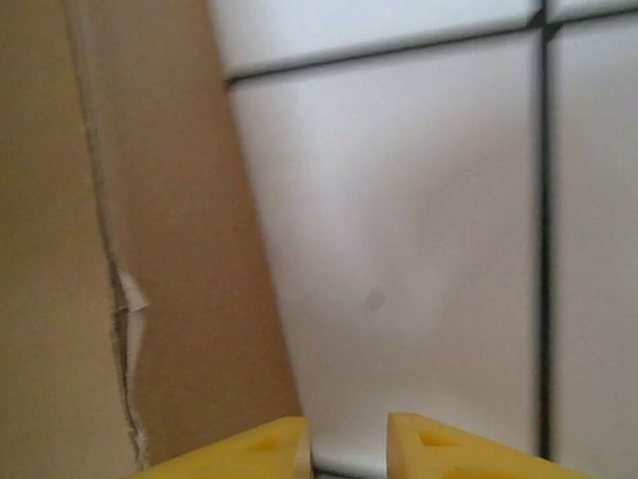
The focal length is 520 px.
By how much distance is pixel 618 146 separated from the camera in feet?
0.326

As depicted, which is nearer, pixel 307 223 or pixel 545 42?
pixel 545 42

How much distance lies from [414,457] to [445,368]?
0.138ft

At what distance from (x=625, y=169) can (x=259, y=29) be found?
0.097 m

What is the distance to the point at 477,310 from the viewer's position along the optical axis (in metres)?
0.109

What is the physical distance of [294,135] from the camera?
133 mm

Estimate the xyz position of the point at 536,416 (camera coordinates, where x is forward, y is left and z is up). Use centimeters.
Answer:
(10.2, -4.4, -3.6)

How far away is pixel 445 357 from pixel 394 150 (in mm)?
48

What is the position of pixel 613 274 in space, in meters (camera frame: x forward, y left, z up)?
(0.098, -0.057, -0.007)

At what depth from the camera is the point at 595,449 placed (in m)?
0.097

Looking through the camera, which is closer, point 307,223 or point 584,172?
point 584,172

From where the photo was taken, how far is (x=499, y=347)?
106mm

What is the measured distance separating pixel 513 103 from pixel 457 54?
17mm

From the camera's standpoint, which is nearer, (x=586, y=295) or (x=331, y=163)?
(x=586, y=295)

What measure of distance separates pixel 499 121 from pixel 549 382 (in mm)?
55

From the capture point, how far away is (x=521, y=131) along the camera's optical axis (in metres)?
0.108

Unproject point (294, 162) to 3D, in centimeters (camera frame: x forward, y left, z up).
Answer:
(13.3, 0.6, 2.0)

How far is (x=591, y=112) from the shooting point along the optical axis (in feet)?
0.335

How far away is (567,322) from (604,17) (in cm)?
6.2

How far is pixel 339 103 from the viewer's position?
128 mm

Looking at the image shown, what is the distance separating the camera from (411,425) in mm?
83
